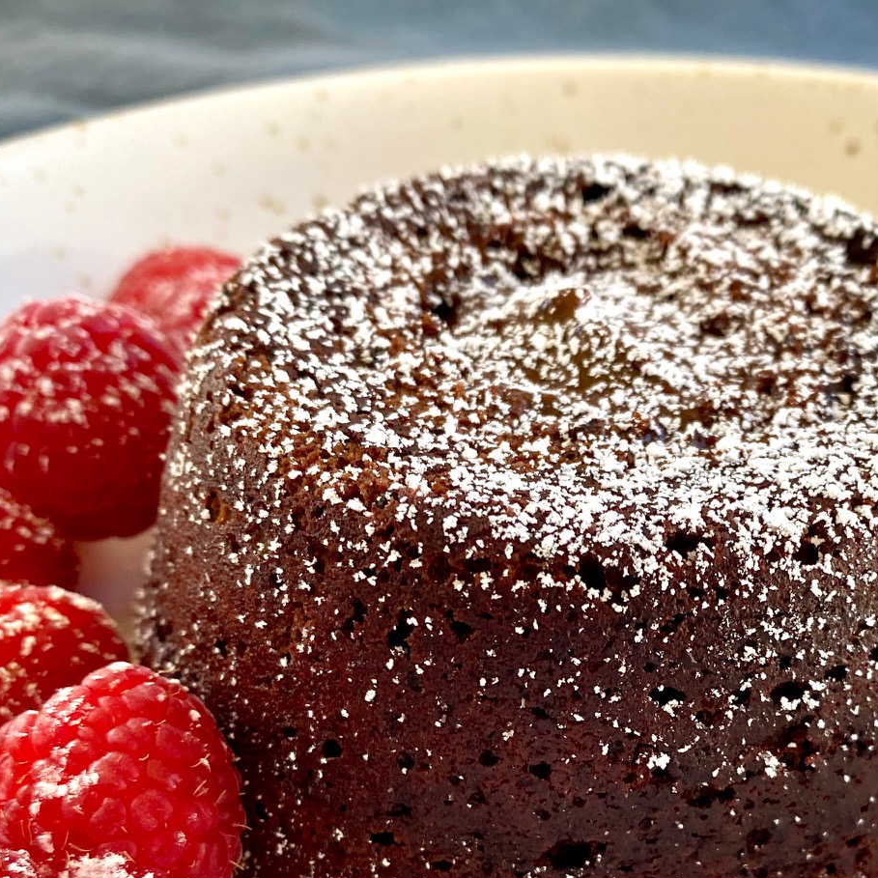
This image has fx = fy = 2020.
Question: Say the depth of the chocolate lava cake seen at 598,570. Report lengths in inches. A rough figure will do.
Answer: The depth is 6 inches.

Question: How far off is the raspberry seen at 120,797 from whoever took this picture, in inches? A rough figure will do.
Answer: 6 inches from the camera.

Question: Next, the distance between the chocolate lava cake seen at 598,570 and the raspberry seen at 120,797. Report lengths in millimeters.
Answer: Roughly 41 millimeters in a straight line.

